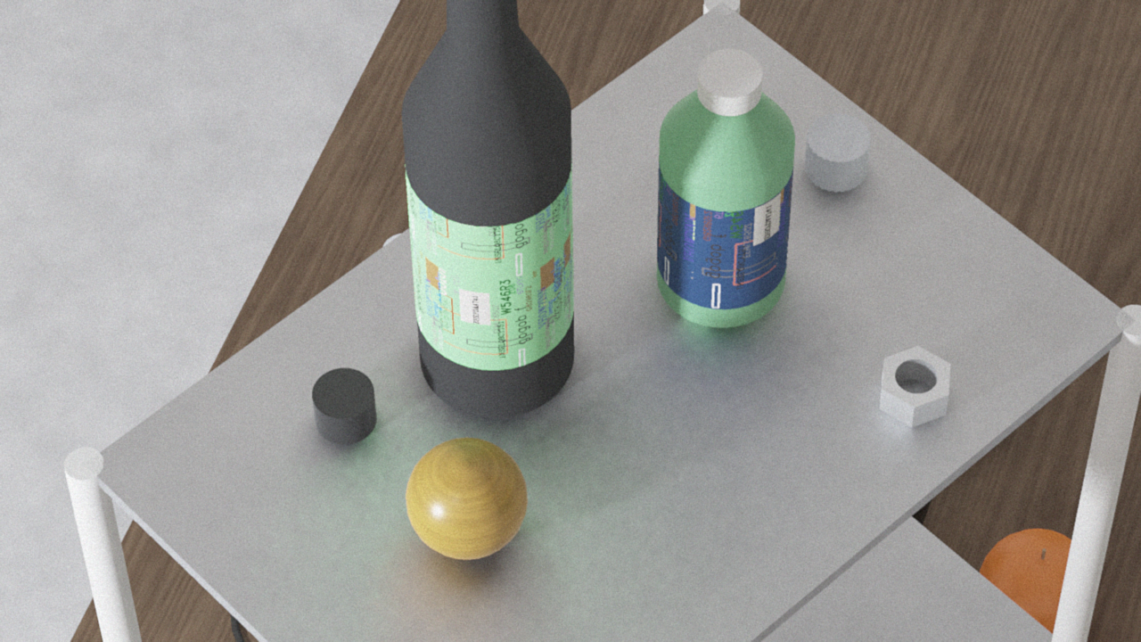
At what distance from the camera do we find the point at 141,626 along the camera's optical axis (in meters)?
2.333

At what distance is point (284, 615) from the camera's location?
159.9cm

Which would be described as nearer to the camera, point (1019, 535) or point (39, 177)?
point (1019, 535)

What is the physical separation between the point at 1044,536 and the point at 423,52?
0.654 metres

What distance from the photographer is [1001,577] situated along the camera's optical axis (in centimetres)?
227.6

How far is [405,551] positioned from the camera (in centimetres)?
162.0

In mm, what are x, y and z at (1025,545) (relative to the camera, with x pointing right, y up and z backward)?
(302, -149, -2282)

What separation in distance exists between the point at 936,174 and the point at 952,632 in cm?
32.3

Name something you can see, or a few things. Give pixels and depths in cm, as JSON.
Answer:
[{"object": "ball", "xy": [466, 498], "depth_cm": 157.5}, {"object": "nut", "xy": [919, 370], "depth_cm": 167.0}]

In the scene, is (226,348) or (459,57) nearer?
(459,57)

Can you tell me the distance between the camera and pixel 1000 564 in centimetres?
228.0

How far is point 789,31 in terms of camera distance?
264.7 cm

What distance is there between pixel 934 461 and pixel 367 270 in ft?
0.984

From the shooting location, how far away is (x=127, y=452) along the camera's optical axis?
1.655 m

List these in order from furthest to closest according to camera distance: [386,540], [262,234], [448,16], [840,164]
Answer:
[262,234] → [840,164] → [386,540] → [448,16]

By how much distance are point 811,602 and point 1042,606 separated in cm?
34.7

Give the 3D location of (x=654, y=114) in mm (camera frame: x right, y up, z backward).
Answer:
(44, 107, -1778)

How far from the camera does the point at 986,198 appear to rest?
2.548 meters
